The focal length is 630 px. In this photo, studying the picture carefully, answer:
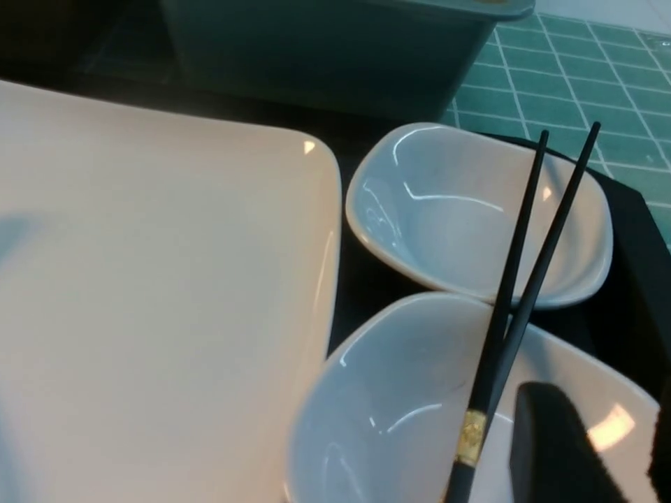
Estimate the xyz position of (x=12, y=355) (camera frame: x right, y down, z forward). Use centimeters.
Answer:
(-11.7, 3.8, 24.0)

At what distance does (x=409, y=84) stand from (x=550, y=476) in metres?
0.33

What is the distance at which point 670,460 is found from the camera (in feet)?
0.34

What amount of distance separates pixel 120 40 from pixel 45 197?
16.8cm

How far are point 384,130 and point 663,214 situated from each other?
0.18 metres

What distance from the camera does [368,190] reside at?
31.0 centimetres

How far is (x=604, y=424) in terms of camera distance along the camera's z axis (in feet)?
0.74

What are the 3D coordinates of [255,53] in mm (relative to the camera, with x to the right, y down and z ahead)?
(-46, -115, 374)

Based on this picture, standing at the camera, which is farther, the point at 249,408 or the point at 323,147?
the point at 323,147

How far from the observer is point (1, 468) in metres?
0.21

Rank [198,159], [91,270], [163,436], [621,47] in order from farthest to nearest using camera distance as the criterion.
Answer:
[621,47], [198,159], [91,270], [163,436]

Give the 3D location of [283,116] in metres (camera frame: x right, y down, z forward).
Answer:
(-0.031, -0.080, 0.381)

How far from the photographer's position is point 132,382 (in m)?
0.24

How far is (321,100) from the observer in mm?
401

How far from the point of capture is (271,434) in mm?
227

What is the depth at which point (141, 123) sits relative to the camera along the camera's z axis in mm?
340

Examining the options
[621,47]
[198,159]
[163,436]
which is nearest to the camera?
[163,436]

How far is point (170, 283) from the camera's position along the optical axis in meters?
0.28

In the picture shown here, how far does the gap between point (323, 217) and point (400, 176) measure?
0.05 meters

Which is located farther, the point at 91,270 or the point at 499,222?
the point at 499,222

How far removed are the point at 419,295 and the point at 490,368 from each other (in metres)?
0.04

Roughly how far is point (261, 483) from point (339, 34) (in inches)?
9.63

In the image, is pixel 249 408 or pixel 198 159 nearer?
pixel 249 408
